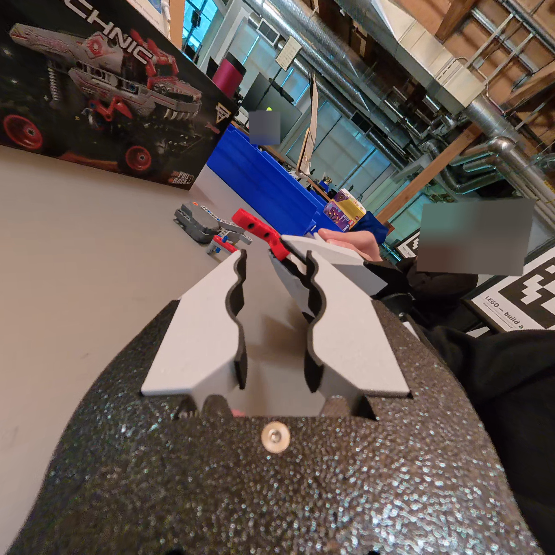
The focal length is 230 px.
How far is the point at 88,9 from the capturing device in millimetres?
164

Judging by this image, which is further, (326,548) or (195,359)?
(195,359)

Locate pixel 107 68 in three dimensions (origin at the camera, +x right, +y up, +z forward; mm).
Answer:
(-141, 174, 194)

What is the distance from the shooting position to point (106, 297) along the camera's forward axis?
6.12 inches

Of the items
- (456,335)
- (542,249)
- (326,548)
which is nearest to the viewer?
(326,548)

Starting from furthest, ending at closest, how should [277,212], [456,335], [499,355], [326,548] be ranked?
1. [277,212]
2. [456,335]
3. [499,355]
4. [326,548]

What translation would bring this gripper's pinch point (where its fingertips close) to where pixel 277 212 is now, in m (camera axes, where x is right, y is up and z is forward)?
(0.000, 0.134, 0.381)

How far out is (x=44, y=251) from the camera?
0.149 meters

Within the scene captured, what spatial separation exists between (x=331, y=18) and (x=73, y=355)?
6.690m

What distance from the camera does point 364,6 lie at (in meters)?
2.771

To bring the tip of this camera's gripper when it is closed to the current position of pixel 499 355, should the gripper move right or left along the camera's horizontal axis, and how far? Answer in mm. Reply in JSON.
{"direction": "right", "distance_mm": 291}

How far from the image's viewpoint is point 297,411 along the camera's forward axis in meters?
0.196

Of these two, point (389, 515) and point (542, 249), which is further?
point (542, 249)

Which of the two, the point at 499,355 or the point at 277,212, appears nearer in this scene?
the point at 499,355

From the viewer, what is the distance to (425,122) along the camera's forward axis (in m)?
4.635

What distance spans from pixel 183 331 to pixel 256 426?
1.67 inches

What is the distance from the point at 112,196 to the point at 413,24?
13.803ft

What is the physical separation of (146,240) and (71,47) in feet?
0.478

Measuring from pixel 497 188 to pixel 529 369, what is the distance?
5.412 metres

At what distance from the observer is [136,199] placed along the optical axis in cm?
25.8

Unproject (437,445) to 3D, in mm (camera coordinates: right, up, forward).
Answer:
(36, -38, 52)

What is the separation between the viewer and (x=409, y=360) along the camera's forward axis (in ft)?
0.234

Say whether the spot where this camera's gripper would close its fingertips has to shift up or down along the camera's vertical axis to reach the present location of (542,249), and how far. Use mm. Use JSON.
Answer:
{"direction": "up", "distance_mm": 64}

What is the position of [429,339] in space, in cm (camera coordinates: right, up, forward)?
(23.2, -9.4, 35.6)

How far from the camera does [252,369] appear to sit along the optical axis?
19.6 centimetres

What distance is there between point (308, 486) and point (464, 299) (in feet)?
3.057

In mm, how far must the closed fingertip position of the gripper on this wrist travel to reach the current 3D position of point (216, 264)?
141
